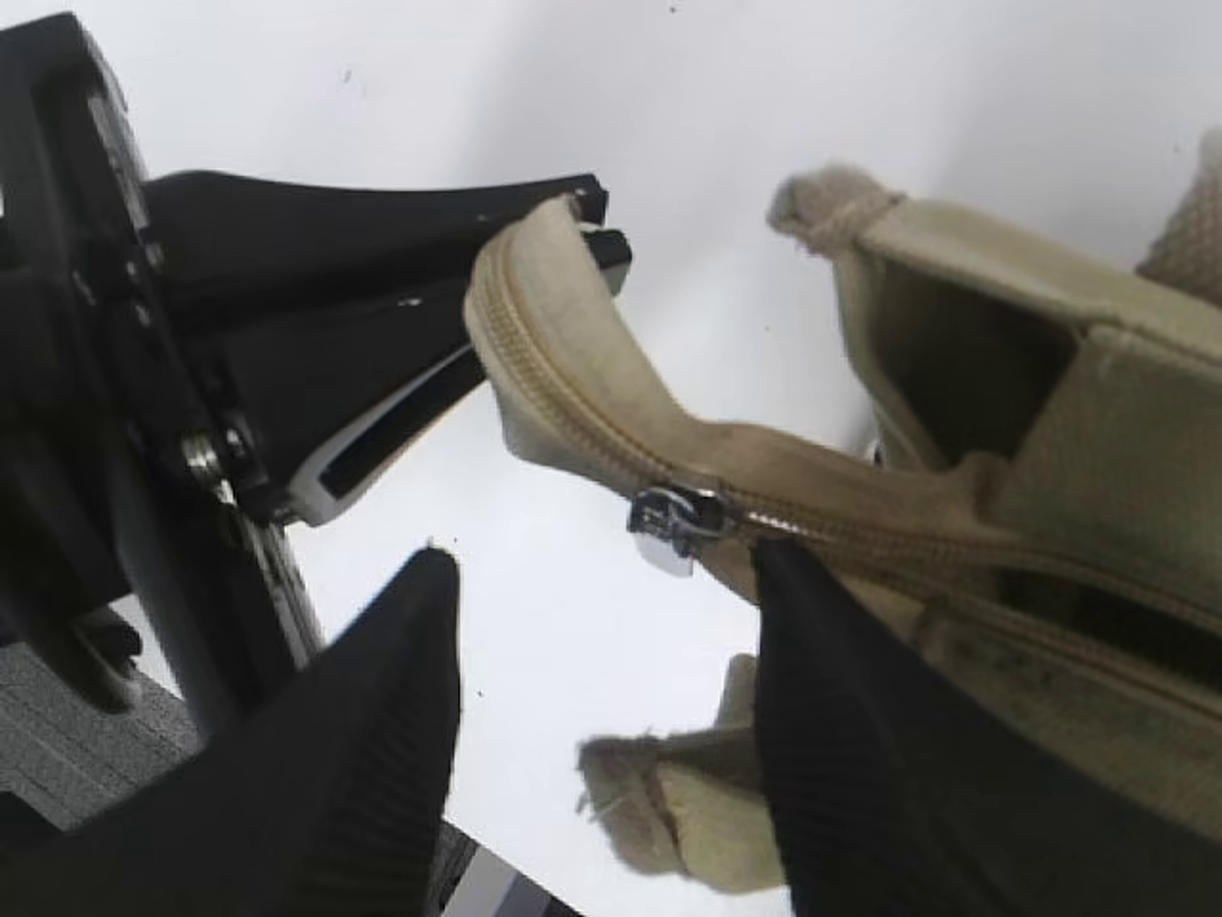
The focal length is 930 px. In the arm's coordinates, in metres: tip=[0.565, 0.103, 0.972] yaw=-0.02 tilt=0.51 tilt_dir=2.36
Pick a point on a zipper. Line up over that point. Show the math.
Zipper: pixel (575, 409)
Spot straight below the gripper: (819, 454)
Offset right in the image ≈ -0.005 m
Offset up in the image ≈ 0.027 m
Image right, in the arm's axes = (cos(yaw), sin(yaw)) = (cos(-0.02), sin(-0.02)) = (1.000, -0.020)
Image up, in the arm's axes = (-sin(yaw), cos(yaw)) = (0.020, 1.000)
Move = offset right * image right + offset up * image up = -0.005 * (1.000, -0.020) + 0.027 * (0.020, 1.000) = (-0.004, 0.027) m
Target = tip + move = (0.565, 0.103) + (-0.004, 0.027) = (0.561, 0.130) m
Distance to move = sqrt((-0.004)^2 + 0.027^2) = 0.027 m
Lined up before moving (within 0.02 m)? 0.027 >= 0.02, so no
